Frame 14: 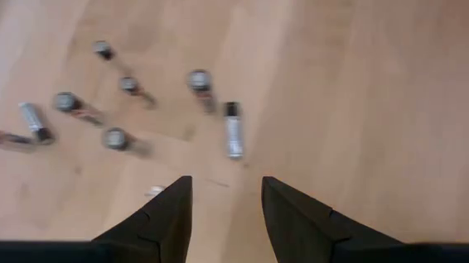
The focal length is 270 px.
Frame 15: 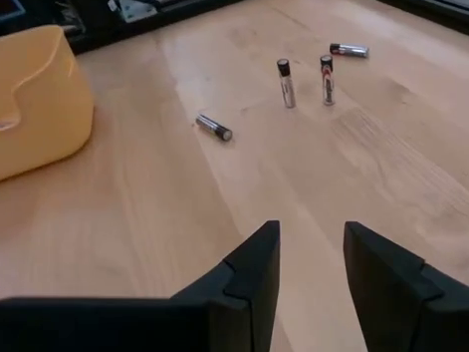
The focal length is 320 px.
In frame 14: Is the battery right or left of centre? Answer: left
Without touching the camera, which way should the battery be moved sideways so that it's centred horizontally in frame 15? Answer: left
